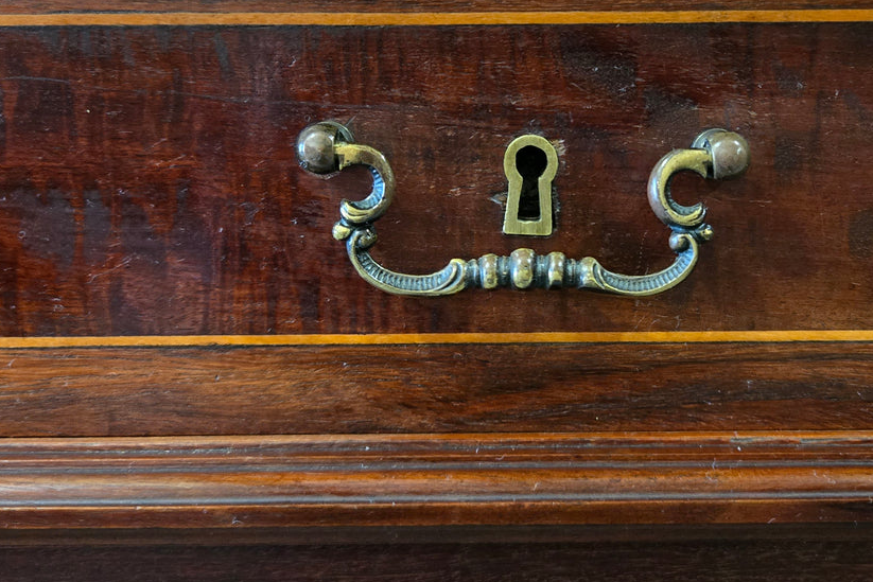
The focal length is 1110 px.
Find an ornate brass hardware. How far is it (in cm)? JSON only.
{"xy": [522, 262], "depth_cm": 25.8}
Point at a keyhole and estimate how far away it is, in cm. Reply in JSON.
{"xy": [530, 186], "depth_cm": 27.2}
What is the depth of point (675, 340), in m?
0.276
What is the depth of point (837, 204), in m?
0.270
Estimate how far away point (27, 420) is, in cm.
27.7
